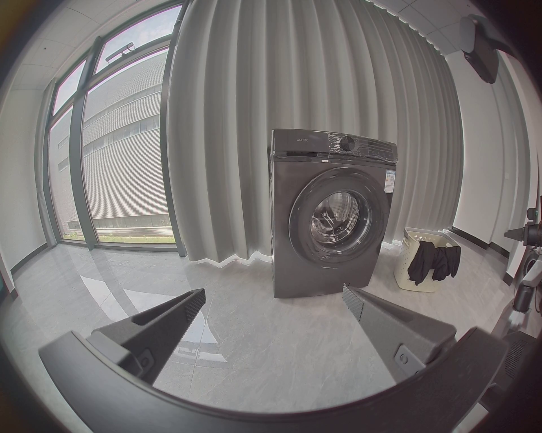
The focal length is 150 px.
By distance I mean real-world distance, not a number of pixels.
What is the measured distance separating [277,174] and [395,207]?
4.208ft

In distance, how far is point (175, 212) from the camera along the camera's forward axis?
95.8 centimetres

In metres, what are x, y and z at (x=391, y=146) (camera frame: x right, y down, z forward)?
(0.560, -0.323, 0.518)

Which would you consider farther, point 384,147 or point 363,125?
point 363,125

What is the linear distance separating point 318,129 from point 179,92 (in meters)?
0.983

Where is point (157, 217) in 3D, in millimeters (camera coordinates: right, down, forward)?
(-1155, 11, 1278)

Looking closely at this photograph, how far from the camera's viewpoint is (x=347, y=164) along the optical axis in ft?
1.756

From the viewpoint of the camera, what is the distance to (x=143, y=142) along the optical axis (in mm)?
990

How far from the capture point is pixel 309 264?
2.088 ft

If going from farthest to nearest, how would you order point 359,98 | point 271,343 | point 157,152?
point 157,152
point 359,98
point 271,343

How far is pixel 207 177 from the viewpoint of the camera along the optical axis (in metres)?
0.871

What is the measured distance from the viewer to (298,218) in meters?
0.571

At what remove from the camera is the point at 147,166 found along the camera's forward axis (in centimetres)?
106.6

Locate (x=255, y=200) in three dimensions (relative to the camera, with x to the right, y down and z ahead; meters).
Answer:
(-0.110, -0.115, 1.018)

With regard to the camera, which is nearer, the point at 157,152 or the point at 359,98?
the point at 359,98

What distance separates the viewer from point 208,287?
0.839 metres

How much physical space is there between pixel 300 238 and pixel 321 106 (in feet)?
3.020

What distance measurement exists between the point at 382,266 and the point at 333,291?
0.554 meters

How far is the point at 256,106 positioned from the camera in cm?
79.9

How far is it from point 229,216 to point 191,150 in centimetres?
52.7

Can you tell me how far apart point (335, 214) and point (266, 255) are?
0.652 meters

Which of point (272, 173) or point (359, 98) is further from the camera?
point (359, 98)

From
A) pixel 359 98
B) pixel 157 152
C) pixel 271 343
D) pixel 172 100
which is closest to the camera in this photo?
pixel 271 343
